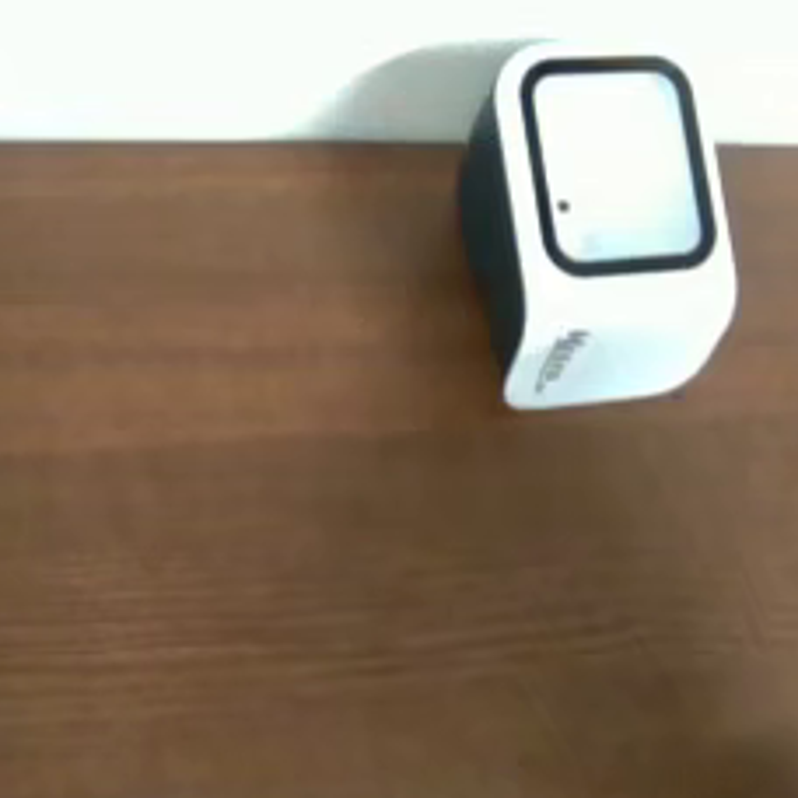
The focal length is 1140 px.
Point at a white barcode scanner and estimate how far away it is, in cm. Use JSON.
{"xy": [593, 222], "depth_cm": 44.1}
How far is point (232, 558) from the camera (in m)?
0.44
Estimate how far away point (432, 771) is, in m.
0.41
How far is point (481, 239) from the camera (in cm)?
48.3
